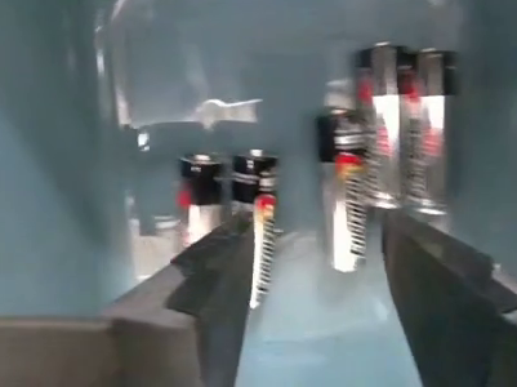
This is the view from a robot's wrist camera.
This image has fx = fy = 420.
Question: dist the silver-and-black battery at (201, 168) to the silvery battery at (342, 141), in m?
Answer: 0.046 m

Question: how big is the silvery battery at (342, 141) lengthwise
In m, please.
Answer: Maybe 0.053 m.

